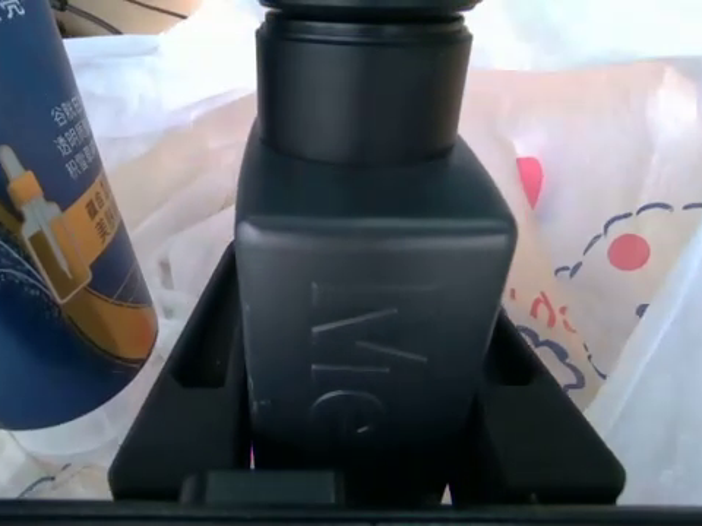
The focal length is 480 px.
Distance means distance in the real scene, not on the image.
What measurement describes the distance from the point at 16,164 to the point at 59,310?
3.6 centimetres

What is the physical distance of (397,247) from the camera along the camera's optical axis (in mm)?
59

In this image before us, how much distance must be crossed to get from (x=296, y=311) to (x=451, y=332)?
21 mm

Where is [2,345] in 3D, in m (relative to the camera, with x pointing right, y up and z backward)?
(-0.081, -0.019, -0.102)

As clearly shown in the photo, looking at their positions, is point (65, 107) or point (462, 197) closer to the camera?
point (462, 197)

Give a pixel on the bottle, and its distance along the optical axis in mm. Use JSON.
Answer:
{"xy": [366, 292], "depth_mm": 62}

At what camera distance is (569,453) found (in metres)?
0.071

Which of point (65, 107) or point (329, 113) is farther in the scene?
point (65, 107)

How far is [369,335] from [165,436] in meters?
0.033

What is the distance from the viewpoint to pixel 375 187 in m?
0.064

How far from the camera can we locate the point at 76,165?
11.2 cm

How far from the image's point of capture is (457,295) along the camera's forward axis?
6.3cm

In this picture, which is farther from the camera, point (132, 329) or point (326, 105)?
point (132, 329)

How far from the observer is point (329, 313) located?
0.063 meters

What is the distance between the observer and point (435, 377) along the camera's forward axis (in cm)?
7.0

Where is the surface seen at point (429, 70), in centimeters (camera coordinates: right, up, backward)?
(1.0, 2.5, -6.3)

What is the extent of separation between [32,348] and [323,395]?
0.081 metres

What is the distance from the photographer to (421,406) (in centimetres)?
7.3
